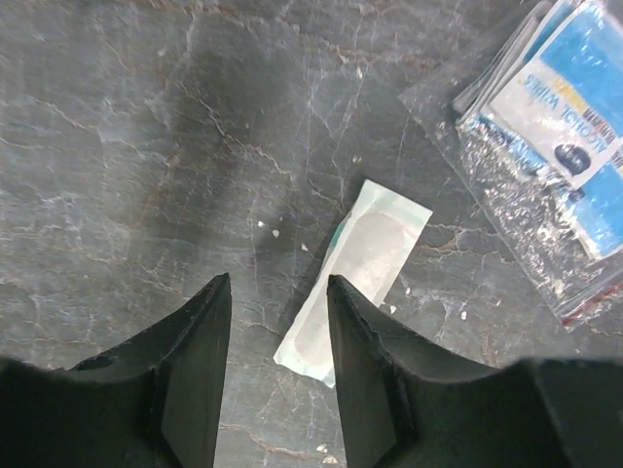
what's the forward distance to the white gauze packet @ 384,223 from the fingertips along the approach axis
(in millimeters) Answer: 31 millimeters more.
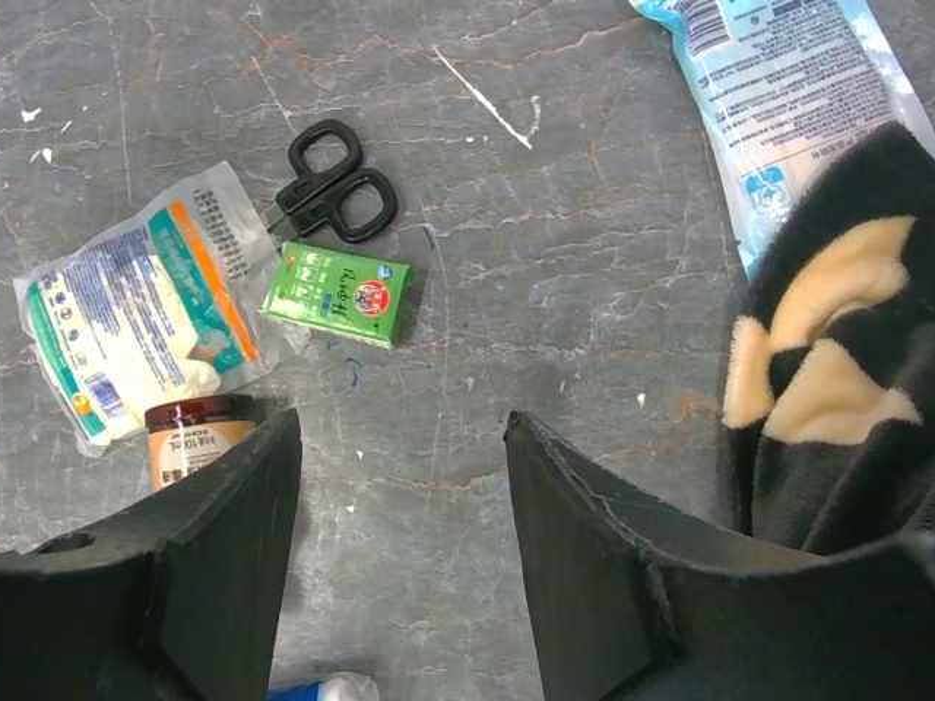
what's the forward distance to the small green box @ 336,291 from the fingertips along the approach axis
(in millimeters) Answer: 109 millimeters more.
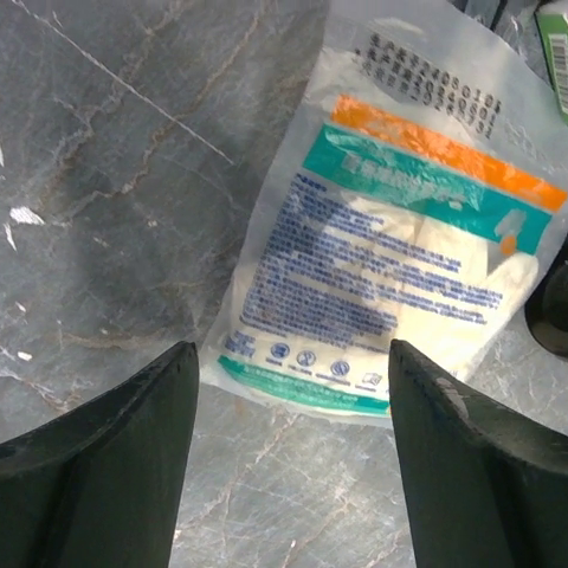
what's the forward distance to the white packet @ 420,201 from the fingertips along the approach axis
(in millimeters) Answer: 24 millimeters more.
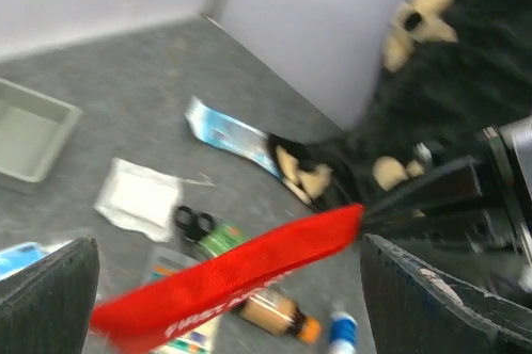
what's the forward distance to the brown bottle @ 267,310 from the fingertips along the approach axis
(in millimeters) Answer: 139 millimeters more.
